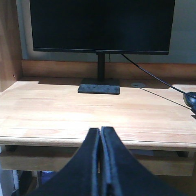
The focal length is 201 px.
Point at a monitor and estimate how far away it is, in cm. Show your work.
Pixel: (101, 24)
Edges: (33, 47), (169, 47)
Apparent size = 169 − 33 = 136 px
Physical size ≈ 56.8 cm
Depth = focal length × physical size / apparent size = 201 × 56.8 / 136 = 83.9 cm
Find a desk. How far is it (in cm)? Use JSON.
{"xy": [93, 110], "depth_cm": 67.5}
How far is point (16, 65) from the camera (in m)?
0.940
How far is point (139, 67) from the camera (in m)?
0.915
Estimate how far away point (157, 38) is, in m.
0.826
